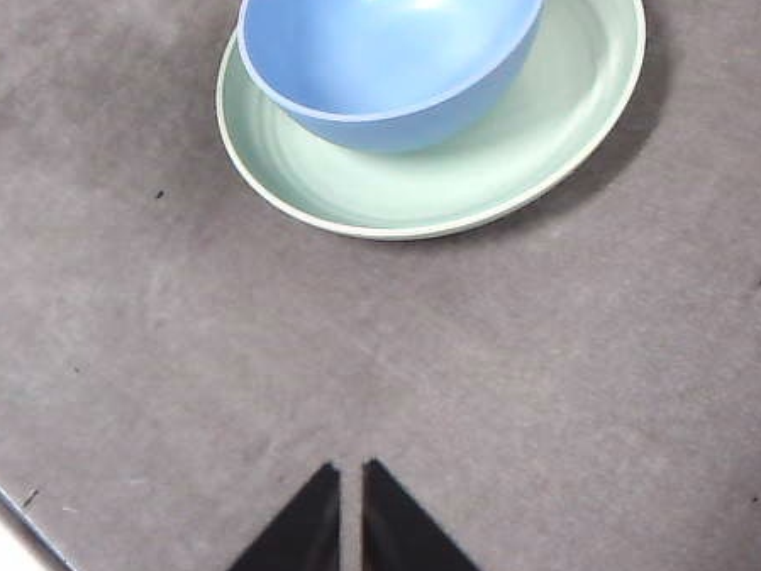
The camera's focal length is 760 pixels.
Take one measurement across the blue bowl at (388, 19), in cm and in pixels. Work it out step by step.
Actual size ≈ 13.3 cm
Edges: (239, 26), (534, 26)
Size in the image = 534 - 239 = 295 px
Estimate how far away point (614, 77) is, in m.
0.337
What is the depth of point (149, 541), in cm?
31.6
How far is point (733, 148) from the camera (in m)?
0.325
